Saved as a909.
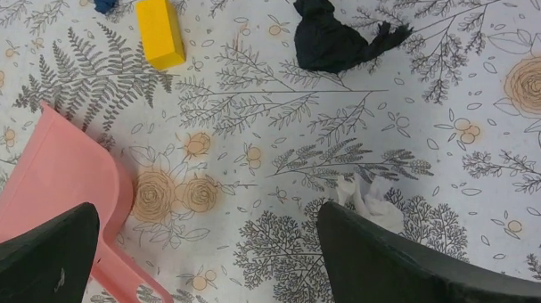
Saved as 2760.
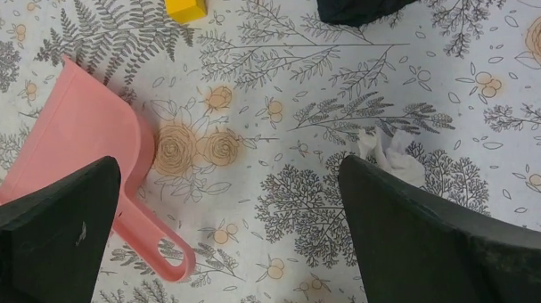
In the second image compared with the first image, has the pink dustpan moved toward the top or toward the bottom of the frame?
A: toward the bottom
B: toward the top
B
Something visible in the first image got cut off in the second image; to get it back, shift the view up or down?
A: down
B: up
B
